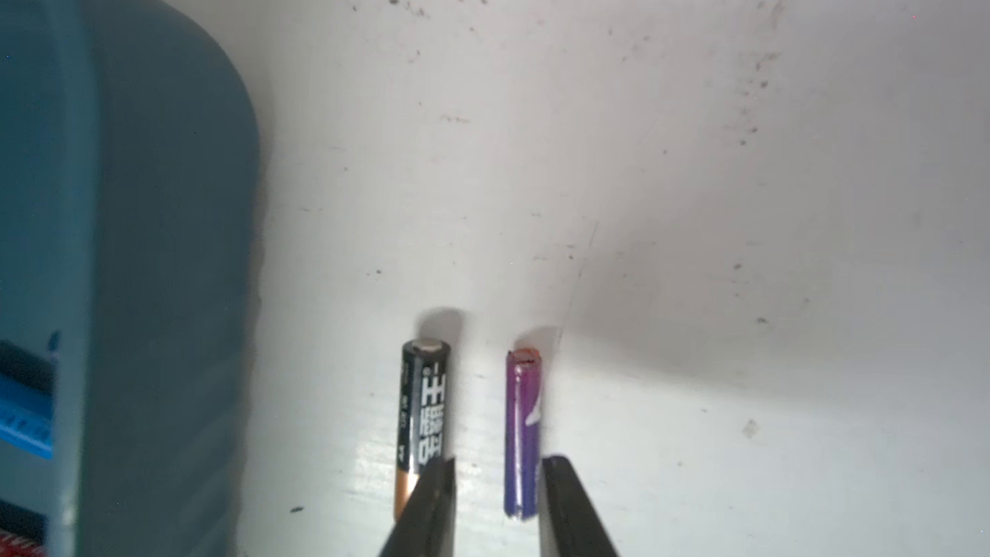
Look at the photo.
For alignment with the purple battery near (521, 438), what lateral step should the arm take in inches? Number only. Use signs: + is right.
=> 0.3
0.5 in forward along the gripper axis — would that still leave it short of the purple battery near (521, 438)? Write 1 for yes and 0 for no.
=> 1
